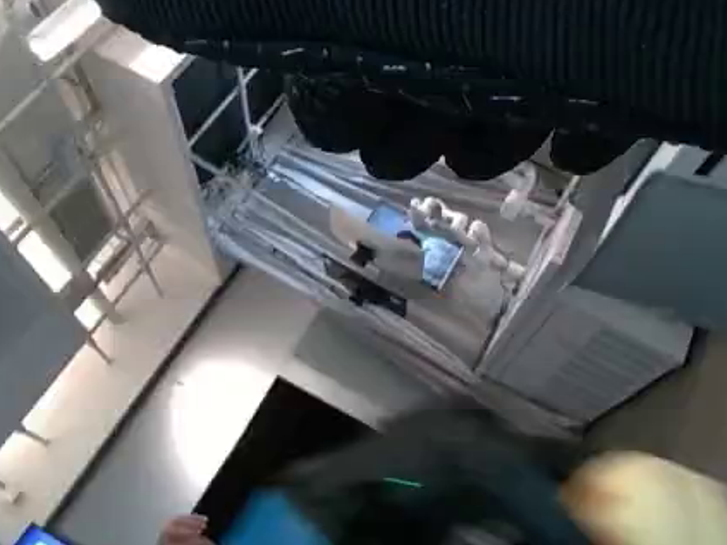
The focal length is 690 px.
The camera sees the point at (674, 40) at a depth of 83 mm.
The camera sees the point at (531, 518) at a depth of 170 mm.
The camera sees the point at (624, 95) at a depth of 89 mm.
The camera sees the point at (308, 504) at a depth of 176 mm.
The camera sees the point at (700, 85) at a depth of 84 mm.
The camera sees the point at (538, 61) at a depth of 90 mm.
